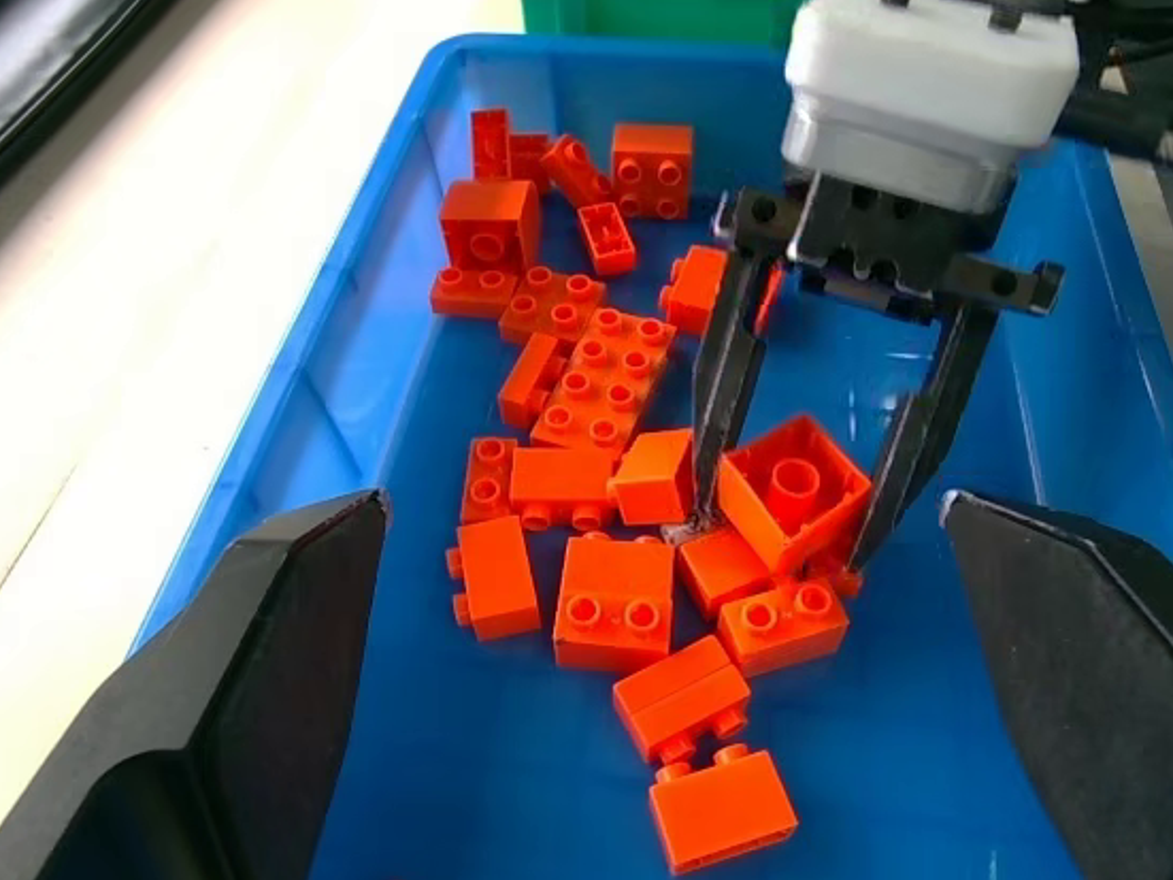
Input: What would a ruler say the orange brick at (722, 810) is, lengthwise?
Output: 2.9 cm
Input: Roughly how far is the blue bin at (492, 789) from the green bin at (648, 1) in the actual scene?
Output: 27.4 cm
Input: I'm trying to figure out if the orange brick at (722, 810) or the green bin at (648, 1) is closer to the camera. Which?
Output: the orange brick
